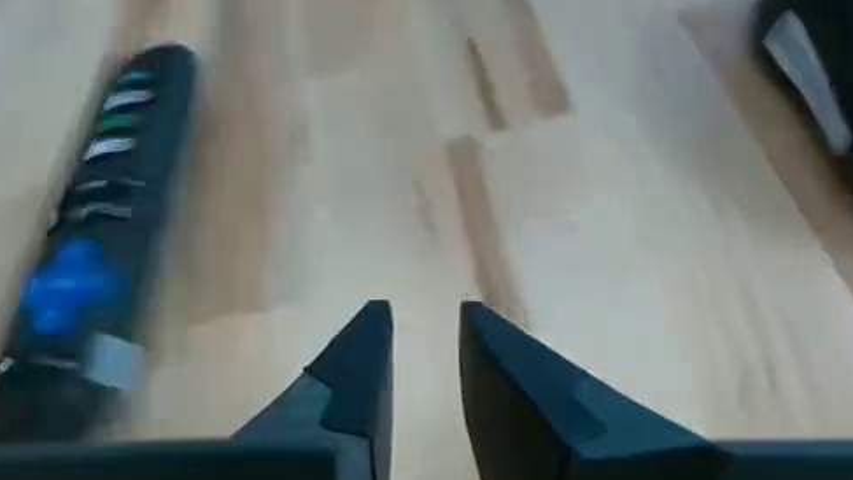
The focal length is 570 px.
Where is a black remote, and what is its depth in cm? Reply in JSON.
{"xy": [70, 363], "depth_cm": 14.6}
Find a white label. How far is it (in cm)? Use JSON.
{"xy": [790, 46], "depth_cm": 16.1}
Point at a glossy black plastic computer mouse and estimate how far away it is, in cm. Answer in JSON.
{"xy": [848, 18], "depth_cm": 14.8}
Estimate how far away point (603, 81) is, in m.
0.186
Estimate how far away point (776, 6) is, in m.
0.170
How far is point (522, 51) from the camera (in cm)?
19.9
